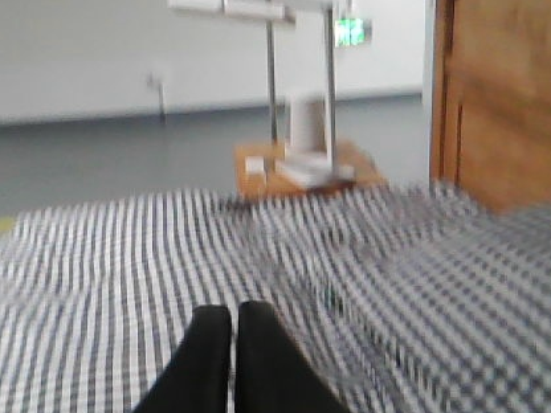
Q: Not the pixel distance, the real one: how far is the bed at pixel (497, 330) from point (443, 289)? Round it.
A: That's roughly 11 centimetres.
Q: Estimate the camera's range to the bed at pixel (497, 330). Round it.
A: It's roughly 80 centimetres from the lens.
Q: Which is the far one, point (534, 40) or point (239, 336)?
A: Point (534, 40), by depth.
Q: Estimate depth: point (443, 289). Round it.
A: Close to 90 centimetres.
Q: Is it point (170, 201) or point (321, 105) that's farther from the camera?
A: Point (321, 105) is further.
